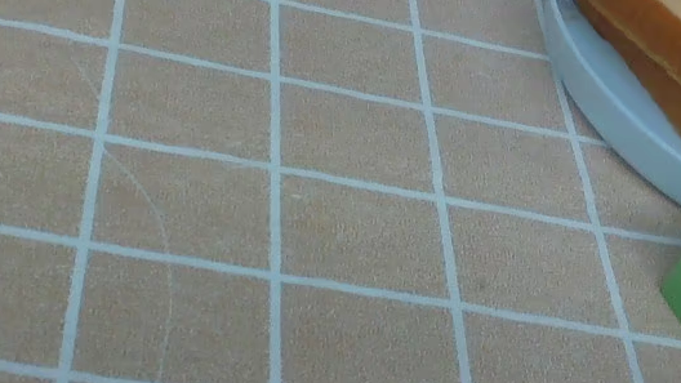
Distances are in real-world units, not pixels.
dist point (x=30, y=308) to point (x=40, y=66)?
Answer: 0.088 m
I want to know how far point (x=80, y=65) is from point (x=329, y=328).
Answer: 0.108 m
How far does point (x=324, y=160) sit from point (x=315, y=80)?
Answer: 0.036 m
As seen in the photo, which lies farther from the camera: point (x=315, y=80) or point (x=329, y=328)?
Answer: Point (x=315, y=80)
What's the z-distance of point (x=324, y=160) from the camera?
Answer: 0.331 m
distance from camera to point (x=40, y=66)?
Answer: 0.322 m
For this image, determine the depth of point (x=80, y=65).
Answer: 0.328 m
What's the z-distance of point (x=63, y=306) from the camera?
Answer: 0.265 m
